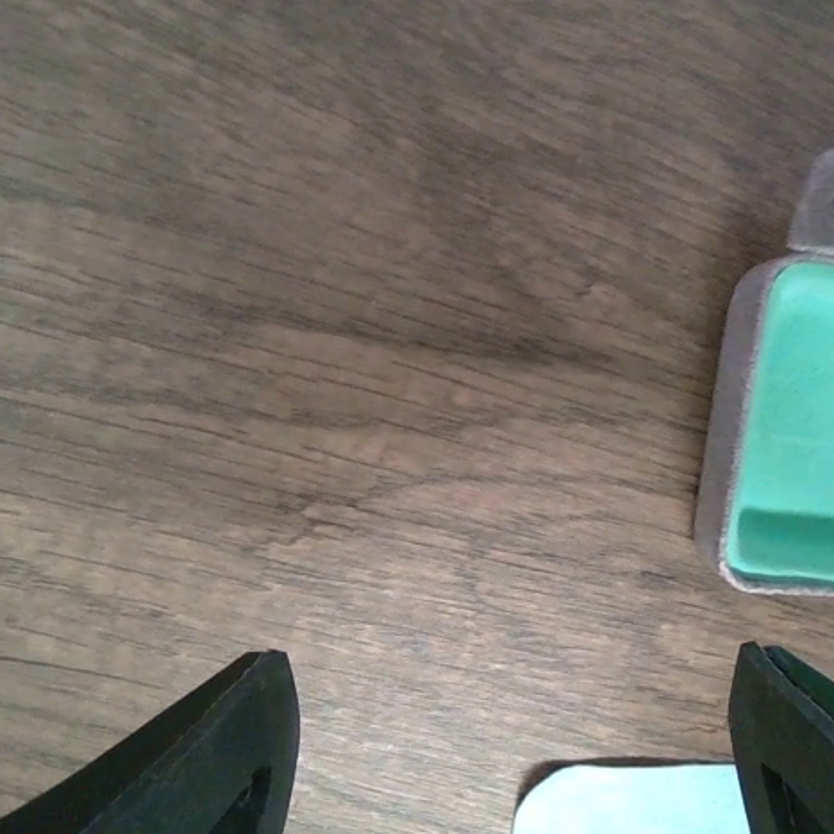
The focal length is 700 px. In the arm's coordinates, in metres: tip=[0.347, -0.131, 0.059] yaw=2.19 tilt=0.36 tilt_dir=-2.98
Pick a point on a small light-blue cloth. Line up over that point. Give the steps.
Small light-blue cloth: at (593, 811)
Where the gripper would land: (474, 575)
Error right in the image ≈ 0.025 m
Error up in the image ≈ -0.057 m
Image right, in the arm's axes = (cos(yaw), sin(yaw)) = (cos(2.19), sin(2.19)) = (-0.580, 0.814)
Image up, in the arm's axes = (-sin(yaw), cos(yaw)) = (-0.814, -0.580)
Move = error right × image right + error up × image up = 0.025 × (-0.580, 0.814) + (-0.057) × (-0.814, -0.580) = (0.032, 0.053) m
Target = tip + move = (0.347, -0.131) + (0.032, 0.053) = (0.379, -0.078) m
Distance to move = √(0.032² + 0.053²) = 0.062 m
Lined up to begin with (within 0.02 m)? 0.062 ≥ 0.02, so no
